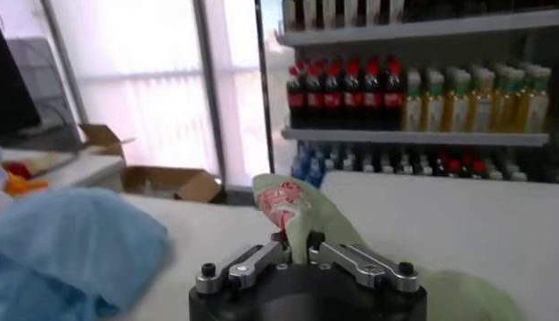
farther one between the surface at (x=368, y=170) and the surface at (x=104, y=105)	the surface at (x=104, y=105)
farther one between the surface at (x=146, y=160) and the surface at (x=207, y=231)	the surface at (x=146, y=160)
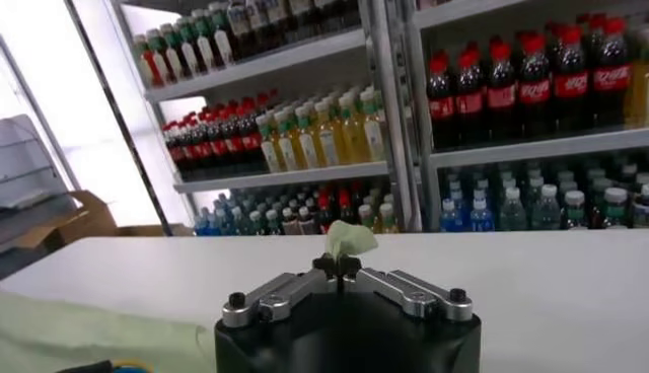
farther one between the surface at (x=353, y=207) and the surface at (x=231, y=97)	the surface at (x=231, y=97)
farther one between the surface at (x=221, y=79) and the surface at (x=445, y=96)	the surface at (x=221, y=79)
